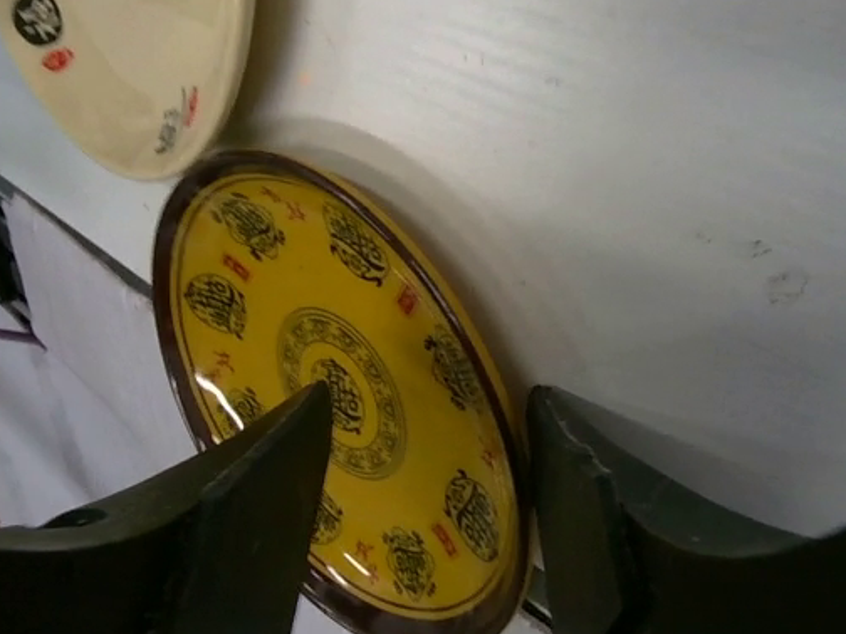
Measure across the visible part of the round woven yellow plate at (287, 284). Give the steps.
Real span ~ 14.4 cm
Edges: (186, 178), (507, 618)
Span in the image = sqrt((507 - 186)**2 + (618 - 178)**2) = 545 px
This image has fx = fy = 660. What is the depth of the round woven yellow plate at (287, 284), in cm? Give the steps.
Distance from the camera = focal length * real span / span in the image = 660 * 14.4 / 545 = 17.4 cm
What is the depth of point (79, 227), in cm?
27.4
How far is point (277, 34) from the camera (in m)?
0.149
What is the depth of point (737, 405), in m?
0.115
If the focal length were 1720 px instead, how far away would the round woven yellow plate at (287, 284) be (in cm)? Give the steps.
Distance from the camera = focal length * real span / span in the image = 1720 * 14.4 / 545 = 45.4 cm
